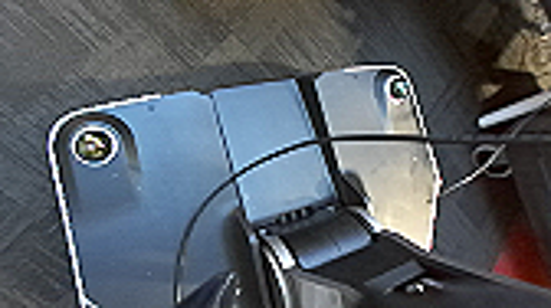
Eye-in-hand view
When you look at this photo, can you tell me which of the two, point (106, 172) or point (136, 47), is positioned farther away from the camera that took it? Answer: point (136, 47)
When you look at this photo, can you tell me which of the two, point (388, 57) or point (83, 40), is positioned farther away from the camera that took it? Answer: point (388, 57)
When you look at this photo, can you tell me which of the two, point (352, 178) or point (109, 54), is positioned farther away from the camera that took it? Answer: point (109, 54)
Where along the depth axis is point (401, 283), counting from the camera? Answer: 299 millimeters
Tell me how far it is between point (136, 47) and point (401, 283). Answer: 653 millimeters
